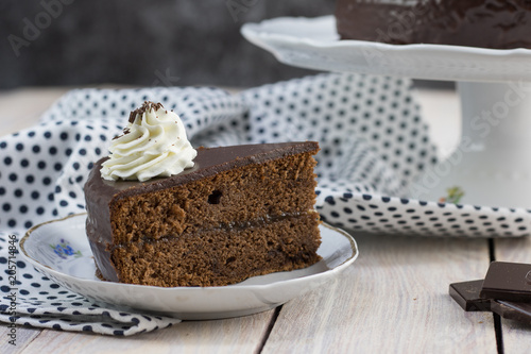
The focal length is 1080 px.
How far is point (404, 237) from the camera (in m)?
0.66
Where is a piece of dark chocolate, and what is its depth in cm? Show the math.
Location: (469, 296)
Edges: (450, 284), (490, 308)
Size in the image = sqrt((490 - 450)^2 + (308 - 284)^2) = 47 px
Physical size ≈ 2.3 cm
Distance from the camera = focal length * physical size / size in the image = 1080 * 2.3 / 47 = 52.9 cm
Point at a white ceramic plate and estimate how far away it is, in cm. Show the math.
Location: (176, 300)
Edges: (23, 255), (348, 265)
Size in the image = sqrt((348 - 23)^2 + (265 - 255)^2) = 325 px
Physical size ≈ 15.7 cm
Distance from the camera = focal length * physical size / size in the image = 1080 * 15.7 / 325 = 52.2 cm
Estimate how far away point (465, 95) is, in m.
0.72
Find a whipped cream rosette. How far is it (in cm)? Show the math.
Location: (150, 146)
Edges: (101, 173), (184, 127)
Size in the image = sqrt((184 - 101)^2 + (173 - 127)^2) = 95 px
Physical size ≈ 4.9 cm
Distance from the camera = focal length * physical size / size in the image = 1080 * 4.9 / 95 = 55.7 cm
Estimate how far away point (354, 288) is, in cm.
57.8
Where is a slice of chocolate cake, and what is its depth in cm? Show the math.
Location: (208, 218)
Edges: (89, 239), (314, 199)
Size in the image = sqrt((314 - 89)^2 + (239 - 199)^2) = 229 px
Physical size ≈ 12.1 cm
Distance from the camera = focal length * physical size / size in the image = 1080 * 12.1 / 229 = 57.1 cm
